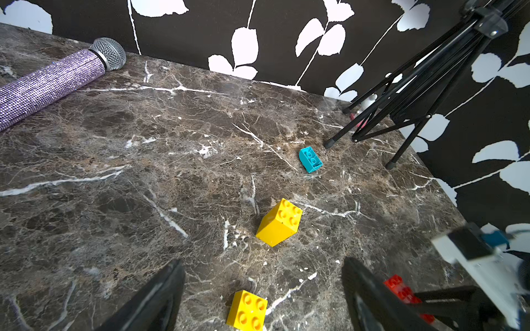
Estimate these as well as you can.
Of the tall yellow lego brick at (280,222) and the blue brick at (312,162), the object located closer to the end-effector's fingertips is the tall yellow lego brick.
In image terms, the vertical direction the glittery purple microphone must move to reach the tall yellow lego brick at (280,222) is down.
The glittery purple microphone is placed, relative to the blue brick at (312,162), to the left in this shot.
